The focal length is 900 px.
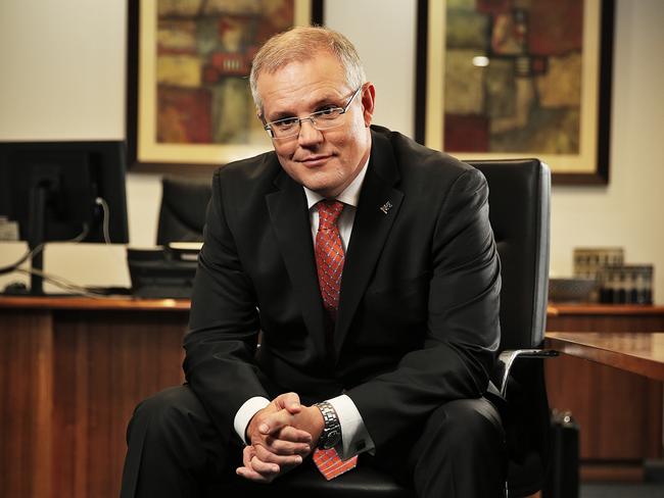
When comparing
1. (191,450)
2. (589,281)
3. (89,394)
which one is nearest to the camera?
(191,450)

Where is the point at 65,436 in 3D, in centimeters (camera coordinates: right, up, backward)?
(-89, -63, -304)

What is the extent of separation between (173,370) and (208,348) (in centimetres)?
126

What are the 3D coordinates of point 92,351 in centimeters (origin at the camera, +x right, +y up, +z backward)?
(-82, -35, -310)

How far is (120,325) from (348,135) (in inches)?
59.7

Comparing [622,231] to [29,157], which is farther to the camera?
[622,231]

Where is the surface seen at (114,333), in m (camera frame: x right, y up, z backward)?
(-0.75, -0.29, -3.11)

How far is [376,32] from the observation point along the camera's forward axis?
4.77 meters

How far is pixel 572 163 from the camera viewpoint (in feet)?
15.8

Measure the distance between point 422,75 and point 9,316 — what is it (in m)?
2.60

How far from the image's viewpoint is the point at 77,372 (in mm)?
3084

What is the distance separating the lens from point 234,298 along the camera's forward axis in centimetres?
199

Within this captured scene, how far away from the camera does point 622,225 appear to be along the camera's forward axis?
4.82 metres

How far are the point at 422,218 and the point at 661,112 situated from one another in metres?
3.38

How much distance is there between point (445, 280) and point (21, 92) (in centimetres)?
354

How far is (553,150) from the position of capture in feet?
15.8

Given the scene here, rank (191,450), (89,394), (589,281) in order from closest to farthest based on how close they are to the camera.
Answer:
(191,450), (89,394), (589,281)

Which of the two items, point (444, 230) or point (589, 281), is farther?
point (589, 281)

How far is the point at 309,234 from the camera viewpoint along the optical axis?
1942 mm

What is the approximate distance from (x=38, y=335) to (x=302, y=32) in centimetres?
161

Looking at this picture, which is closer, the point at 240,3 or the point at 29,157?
the point at 29,157

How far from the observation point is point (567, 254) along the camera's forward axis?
480cm

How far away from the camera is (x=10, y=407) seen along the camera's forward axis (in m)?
2.95
